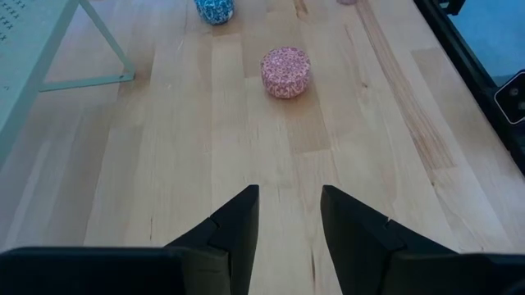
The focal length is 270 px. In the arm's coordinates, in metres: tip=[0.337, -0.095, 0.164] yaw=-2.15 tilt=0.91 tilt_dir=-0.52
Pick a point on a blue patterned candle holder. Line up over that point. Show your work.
Blue patterned candle holder: at (216, 16)
Where the gripper would land: (290, 264)
Offset right in the picture ≈ -0.101 m
Offset up in the picture ≈ 0.371 m
Picture right, in the arm's axes = (cos(yaw), sin(yaw)) = (cos(-2.15), sin(-2.15)) = (-0.547, -0.837)
Picture up, in the arm's axes = (-sin(yaw), cos(yaw)) = (0.837, -0.547)
Move = offset right × picture right + offset up × picture up = -0.101 × (-0.547, -0.837) + 0.371 × (0.837, -0.547) = (0.366, -0.118) m
Target = tip + move = (0.337, -0.095) + (0.366, -0.118) = (0.703, -0.213) m
Distance to move = √(0.366² + (-0.118)²) = 0.385 m
Lined up already (within 0.02 m)? 0.385 ≥ 0.02, so no
